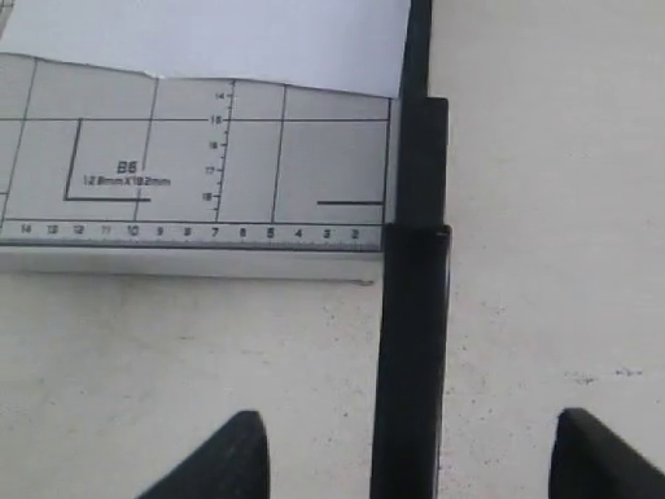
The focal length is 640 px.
Question: What lateral offset do the fingertips have to make up to be aligned with the paper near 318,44?
A: 3.4 centimetres right
B: 3.4 centimetres left
Answer: B

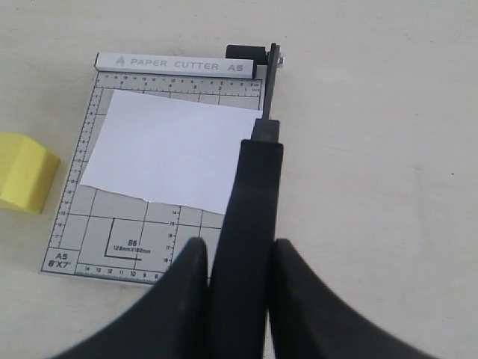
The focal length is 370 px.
Question: What lateral offset do the fingertips have to make up to be aligned with the paper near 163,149?
A: 6.7 centimetres right
B: 6.7 centimetres left
Answer: B

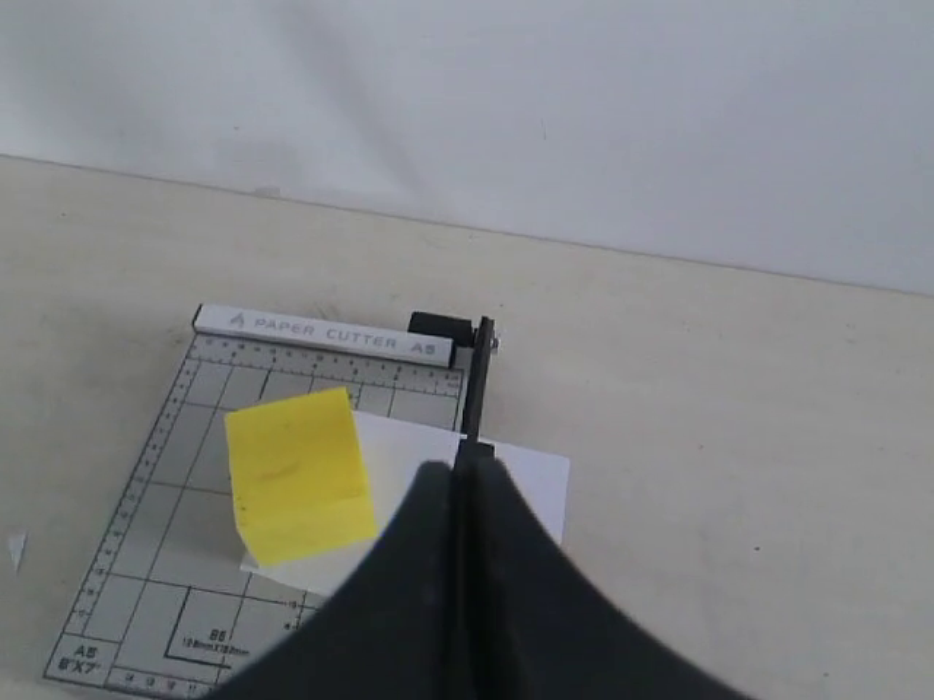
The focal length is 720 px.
Question: What lateral offset do the fingertips have to make up to be aligned with the white paper near 394,445?
A: 3.7 centimetres right
B: 3.7 centimetres left
Answer: B

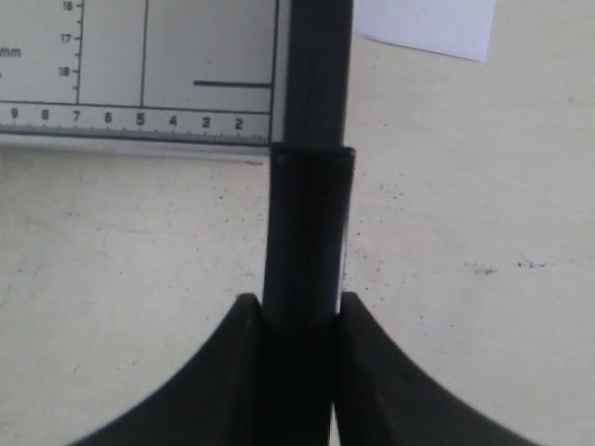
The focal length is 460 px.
Question: What lateral offset do the fingertips have to make up to be aligned with the white paper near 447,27?
A: 5.3 centimetres right
B: 5.3 centimetres left
Answer: A

